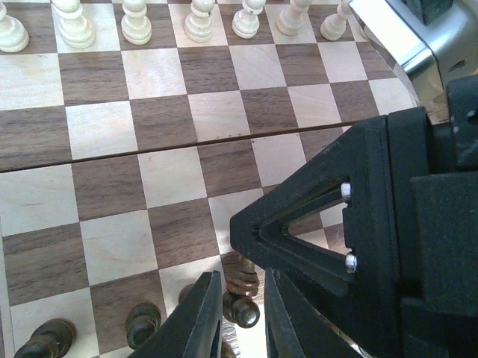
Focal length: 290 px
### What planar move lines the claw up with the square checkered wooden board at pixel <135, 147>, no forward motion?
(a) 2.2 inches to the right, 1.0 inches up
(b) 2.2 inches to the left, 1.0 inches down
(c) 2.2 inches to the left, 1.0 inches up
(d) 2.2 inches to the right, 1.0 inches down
c

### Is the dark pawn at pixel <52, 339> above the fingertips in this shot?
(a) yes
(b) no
b

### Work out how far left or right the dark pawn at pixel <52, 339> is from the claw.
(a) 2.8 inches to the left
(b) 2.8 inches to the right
a

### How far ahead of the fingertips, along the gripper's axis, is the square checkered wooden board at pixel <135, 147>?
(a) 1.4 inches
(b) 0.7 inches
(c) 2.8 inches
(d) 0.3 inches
c

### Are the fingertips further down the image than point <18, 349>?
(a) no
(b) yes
a

